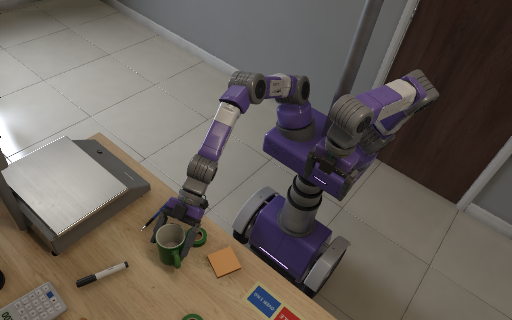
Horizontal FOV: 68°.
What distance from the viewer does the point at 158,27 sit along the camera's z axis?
3670 mm

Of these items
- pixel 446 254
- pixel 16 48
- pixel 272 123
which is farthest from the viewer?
pixel 16 48

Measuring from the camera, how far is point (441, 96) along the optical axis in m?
2.303

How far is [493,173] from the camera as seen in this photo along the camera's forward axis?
2326 millimetres

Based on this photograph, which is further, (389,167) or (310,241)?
(389,167)

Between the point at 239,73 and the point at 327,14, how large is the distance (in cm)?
160.1

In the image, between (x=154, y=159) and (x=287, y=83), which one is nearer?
(x=287, y=83)

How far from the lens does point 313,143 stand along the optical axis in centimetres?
149.0

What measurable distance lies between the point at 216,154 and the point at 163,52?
275.8 cm

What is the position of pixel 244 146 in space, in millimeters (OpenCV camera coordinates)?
(-83, -98, 2775)

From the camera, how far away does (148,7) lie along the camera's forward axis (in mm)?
3634

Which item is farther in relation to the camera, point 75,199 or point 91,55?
point 91,55

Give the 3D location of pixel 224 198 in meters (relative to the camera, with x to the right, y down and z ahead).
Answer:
(-0.200, 0.244, 2.422)

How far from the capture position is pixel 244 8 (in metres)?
2.909

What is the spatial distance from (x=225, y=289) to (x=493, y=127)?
193.0 centimetres

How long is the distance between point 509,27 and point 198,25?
2319 mm

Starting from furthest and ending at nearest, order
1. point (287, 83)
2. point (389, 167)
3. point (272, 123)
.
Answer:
1. point (272, 123)
2. point (389, 167)
3. point (287, 83)

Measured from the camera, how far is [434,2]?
2.068 meters

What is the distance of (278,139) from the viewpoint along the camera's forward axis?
4.861ft

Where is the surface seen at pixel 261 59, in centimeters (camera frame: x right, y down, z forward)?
(4.4, -80.6, 306.4)

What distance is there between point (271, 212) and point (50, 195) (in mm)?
1086

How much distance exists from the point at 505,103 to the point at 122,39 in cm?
312.0

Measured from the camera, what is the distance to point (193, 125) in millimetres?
2865
